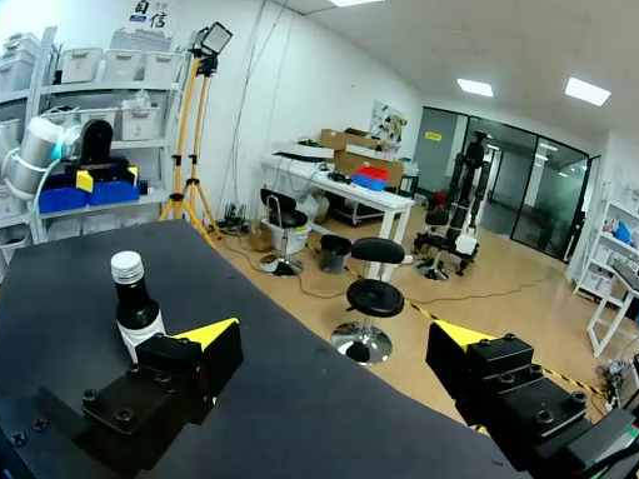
Please tell me the depth of pixel (191, 165) as seen from the camera. Report lengths in m. -> 1.98
I need the actual distance from pixel (133, 332) to pixel (191, 165), not the on-screen one. Report lengths in m. -> 2.06
How far back from the lens is pixel (186, 257), in m? -> 0.64
